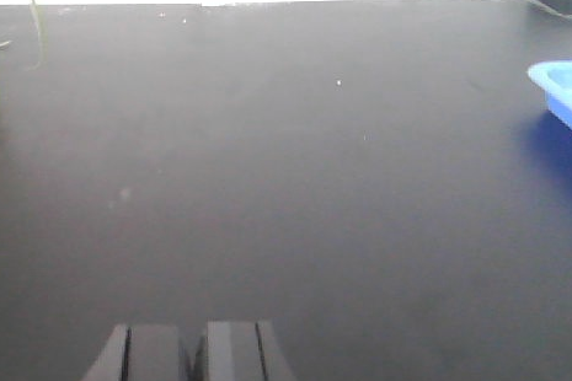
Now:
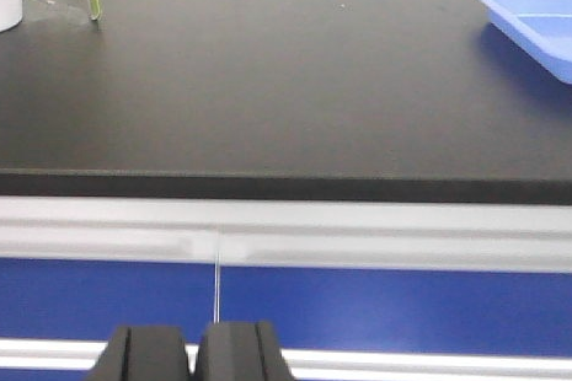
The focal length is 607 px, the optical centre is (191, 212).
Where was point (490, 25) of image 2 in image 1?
[549, 114]
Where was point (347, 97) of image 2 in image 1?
[376, 290]
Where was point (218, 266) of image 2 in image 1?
out of view
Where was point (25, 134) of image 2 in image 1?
out of view
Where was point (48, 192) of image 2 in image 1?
out of view
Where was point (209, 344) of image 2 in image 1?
on the gripper
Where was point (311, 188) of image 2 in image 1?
out of view
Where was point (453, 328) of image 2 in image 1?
out of view
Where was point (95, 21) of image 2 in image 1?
out of view
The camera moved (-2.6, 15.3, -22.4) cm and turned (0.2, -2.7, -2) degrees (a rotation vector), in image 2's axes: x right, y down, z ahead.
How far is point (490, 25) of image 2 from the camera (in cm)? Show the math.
Same point in image 1: (549, 114)
Lens distortion: small
With the camera's turn undone = (549, 114) rotated by (-0.2, 2.7, 2) degrees = (592, 127)
Disparity in x = 592 - 490 = 102 px
Pixels from centre = 592 - 191 = 401 px
Depth = (focal length * move right - pixels from centre * move ahead) / disparity = (607 * (-2.6) - 401 * (-22.4)) / 102 = (-1578.2 - (-8982.4)) / 102 = 7404.2 / 102 = 72.6 cm
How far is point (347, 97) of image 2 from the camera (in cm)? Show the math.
Same point in image 1: (376, 290)
Lens distortion: small
With the camera's turn undone = (376, 290) rotated by (-0.2, 2.7, 2) degrees = (405, 300)
Disparity in y = 300 - 97 = 203 px
Pixels from centre = 300 - 212 = 88 px
Depth = (focal length * move down - pixels from centre * move ahead) / disparity = (607 * 15.3 - 88 * (-22.4)) / 203 = (9287.1 - (-1971.2)) / 203 = 11258.3 / 203 = 55.5 cm
